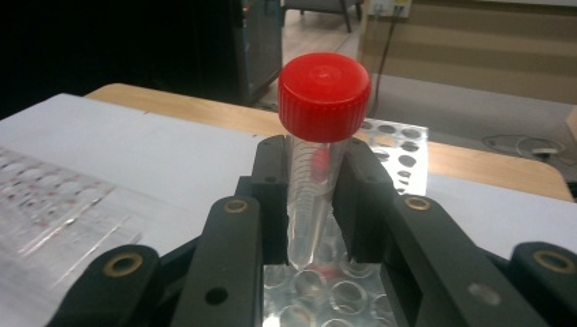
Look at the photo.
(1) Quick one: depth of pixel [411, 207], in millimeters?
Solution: about 71 millimeters
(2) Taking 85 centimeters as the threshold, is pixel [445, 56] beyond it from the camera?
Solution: yes
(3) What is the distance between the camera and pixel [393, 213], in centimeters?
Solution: about 7.2 centimeters
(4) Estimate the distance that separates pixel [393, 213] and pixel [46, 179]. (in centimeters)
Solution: about 30.4 centimeters
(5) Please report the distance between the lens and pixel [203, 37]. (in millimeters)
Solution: about 1379 millimeters
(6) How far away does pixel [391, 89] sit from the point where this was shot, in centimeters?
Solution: about 215.4 centimeters
